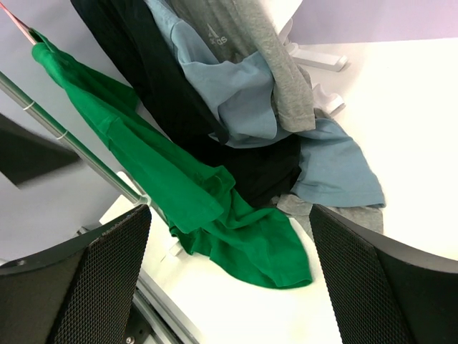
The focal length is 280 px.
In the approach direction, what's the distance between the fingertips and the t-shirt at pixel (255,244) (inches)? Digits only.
4.7

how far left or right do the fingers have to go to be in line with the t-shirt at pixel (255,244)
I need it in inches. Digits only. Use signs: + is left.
-1.5

